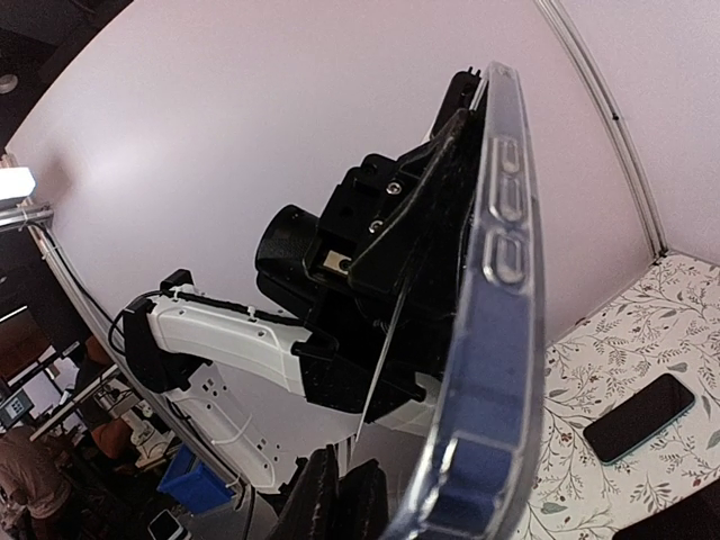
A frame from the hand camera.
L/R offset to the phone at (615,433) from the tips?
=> 30.9 centimetres right.
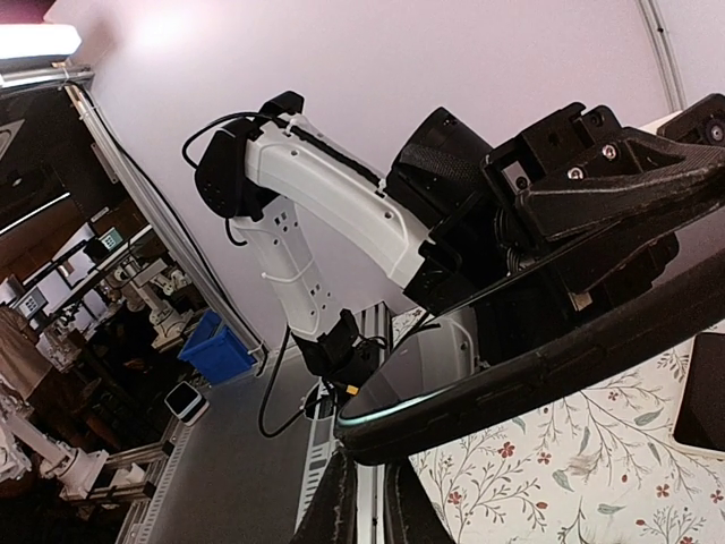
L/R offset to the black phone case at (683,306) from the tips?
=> 6.3 centimetres right.
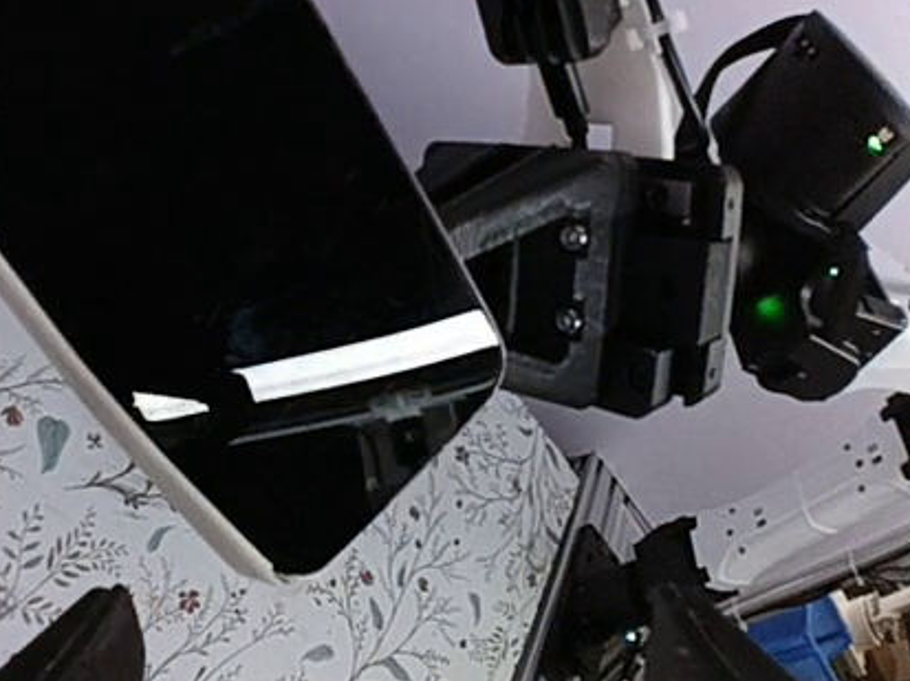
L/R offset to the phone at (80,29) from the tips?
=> 4.8 centimetres left.
